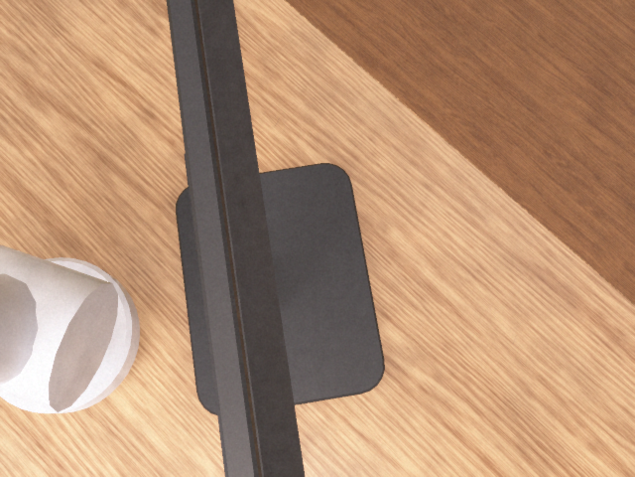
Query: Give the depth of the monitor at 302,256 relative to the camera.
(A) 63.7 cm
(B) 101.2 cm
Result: A
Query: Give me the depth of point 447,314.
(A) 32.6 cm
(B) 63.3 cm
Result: B
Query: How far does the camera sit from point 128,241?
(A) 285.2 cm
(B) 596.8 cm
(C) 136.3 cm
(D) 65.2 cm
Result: D
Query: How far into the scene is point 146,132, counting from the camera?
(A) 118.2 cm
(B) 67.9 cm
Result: B
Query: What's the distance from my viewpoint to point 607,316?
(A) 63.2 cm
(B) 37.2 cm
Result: A
